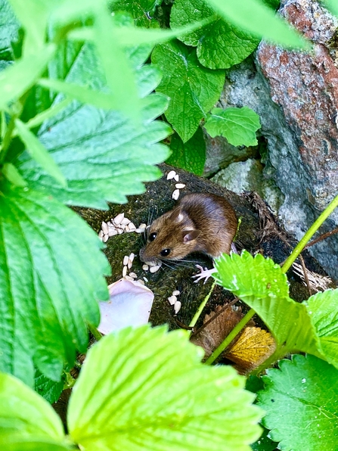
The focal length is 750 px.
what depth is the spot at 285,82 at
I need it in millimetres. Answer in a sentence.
From the lens, the spot at 285,82 is about 574 millimetres away.

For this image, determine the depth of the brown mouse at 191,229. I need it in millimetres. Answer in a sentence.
The photo places the brown mouse at 191,229 at a depth of 602 millimetres.

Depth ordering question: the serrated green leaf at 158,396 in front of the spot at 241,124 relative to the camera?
Yes

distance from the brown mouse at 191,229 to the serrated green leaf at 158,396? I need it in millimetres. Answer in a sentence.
As the crow flies, the brown mouse at 191,229 to the serrated green leaf at 158,396 is 291 millimetres.

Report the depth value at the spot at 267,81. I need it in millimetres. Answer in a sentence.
The z-distance from the camera to the spot at 267,81 is 589 millimetres.

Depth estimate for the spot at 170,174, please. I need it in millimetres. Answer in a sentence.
The spot at 170,174 sits 558 millimetres from the camera.

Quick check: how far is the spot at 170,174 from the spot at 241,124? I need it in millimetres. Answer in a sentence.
The estimated distance from the spot at 241,124 to the spot at 170,174 is 73 millimetres.

